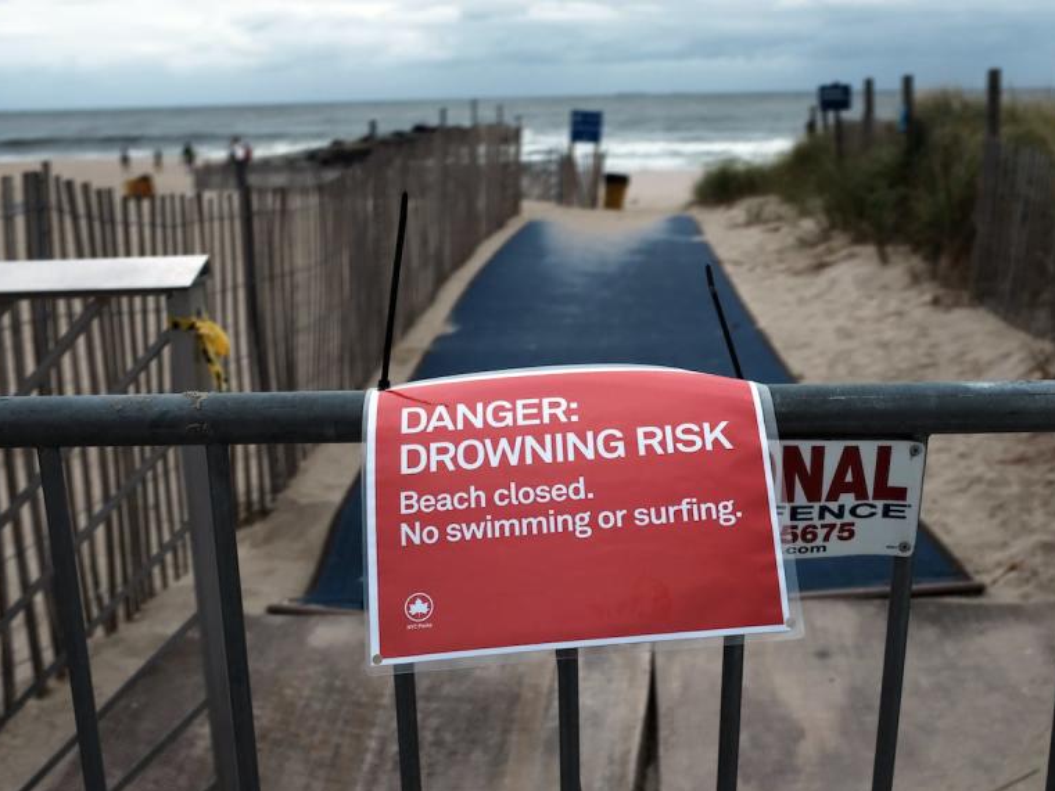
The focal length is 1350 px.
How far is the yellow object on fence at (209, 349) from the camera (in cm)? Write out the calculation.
Opposite edges: (174, 318), (226, 390)
Physical size ≈ 21.8 cm
Size in the image = √((226 - 174)² + (390 - 318)²) = 89 px
Depth = focal length · physical size / size in the image = 1350 · 21.8 / 89 = 330.7 cm
